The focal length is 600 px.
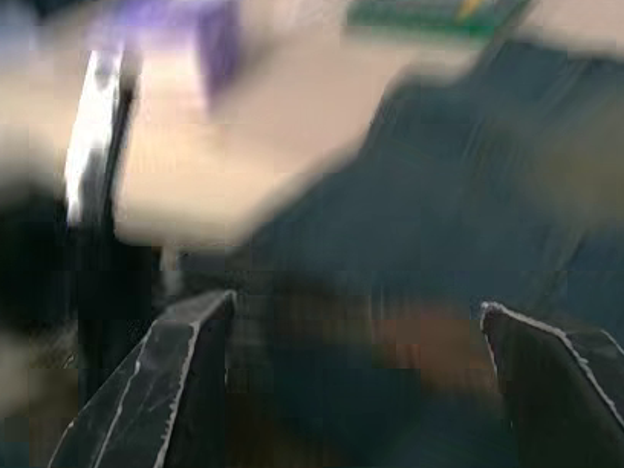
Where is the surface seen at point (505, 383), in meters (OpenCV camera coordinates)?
(0.031, 0.024, 0.096)

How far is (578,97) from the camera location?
0.41 m

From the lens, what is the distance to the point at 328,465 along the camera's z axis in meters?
0.23

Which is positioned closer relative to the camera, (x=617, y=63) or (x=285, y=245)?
(x=285, y=245)

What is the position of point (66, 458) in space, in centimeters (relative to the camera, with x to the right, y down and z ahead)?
(-2.5, 2.3, 6.2)

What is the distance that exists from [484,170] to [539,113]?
3.03 inches

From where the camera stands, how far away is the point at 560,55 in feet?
1.51

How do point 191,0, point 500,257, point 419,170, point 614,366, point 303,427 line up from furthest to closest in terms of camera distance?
point 191,0, point 419,170, point 500,257, point 303,427, point 614,366

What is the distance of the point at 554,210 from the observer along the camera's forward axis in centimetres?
32.5

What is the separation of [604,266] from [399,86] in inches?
9.49

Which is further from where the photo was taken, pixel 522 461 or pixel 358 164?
pixel 358 164

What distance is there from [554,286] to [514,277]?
0.02m

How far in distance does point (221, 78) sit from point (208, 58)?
0.03m

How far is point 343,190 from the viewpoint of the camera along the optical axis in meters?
0.38

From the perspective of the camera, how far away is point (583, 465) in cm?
7.0

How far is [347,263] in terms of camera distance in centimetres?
32.4

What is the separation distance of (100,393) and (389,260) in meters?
0.26

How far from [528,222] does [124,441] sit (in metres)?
0.29

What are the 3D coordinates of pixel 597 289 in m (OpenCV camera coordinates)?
(0.132, 0.026, 0.275)

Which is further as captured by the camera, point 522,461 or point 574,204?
point 574,204

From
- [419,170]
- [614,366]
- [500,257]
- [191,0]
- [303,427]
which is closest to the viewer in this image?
[614,366]

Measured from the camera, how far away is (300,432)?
0.24 metres

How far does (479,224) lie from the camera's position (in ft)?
1.08
